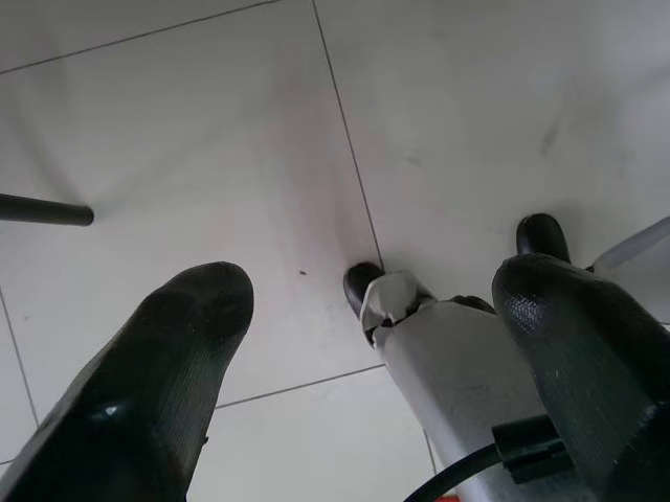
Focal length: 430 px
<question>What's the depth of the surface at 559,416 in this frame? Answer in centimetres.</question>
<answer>The surface at 559,416 lies at roughly 8 cm from the camera.</answer>
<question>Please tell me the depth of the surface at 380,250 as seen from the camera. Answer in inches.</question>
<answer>The surface at 380,250 has a depth from the camera of 26 in.</answer>
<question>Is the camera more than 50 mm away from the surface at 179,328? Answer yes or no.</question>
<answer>Yes</answer>
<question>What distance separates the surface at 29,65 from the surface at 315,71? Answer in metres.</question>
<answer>The 3D distance between the surface at 29,65 and the surface at 315,71 comes to 0.46 m.</answer>
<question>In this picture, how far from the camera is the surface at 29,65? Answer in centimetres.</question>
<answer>The camera sees the surface at 29,65 at a depth of 67 cm.</answer>
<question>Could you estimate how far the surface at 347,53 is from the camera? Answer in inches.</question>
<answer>The range from the camera to the surface at 347,53 is 25 in.</answer>
